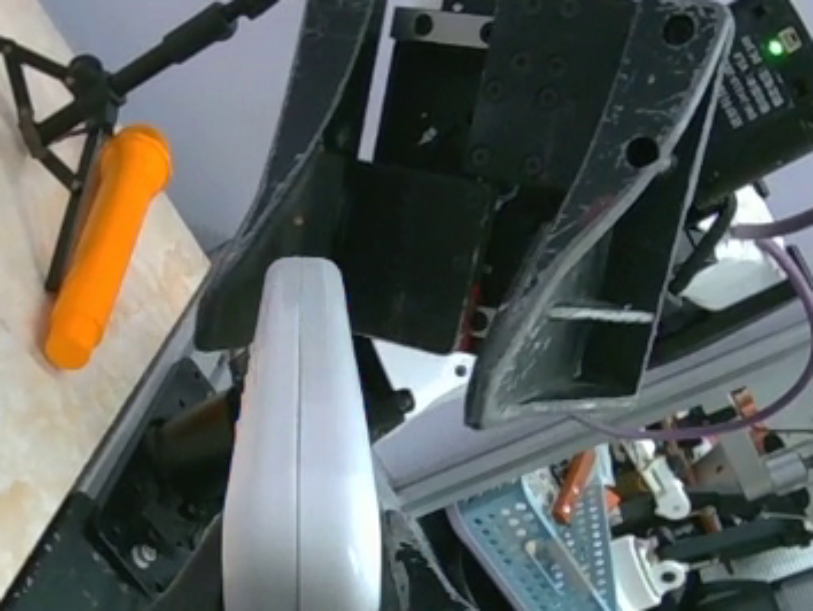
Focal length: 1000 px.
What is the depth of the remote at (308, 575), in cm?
10.2
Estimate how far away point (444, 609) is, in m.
0.11
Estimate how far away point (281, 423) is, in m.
0.12
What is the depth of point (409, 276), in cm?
28.2
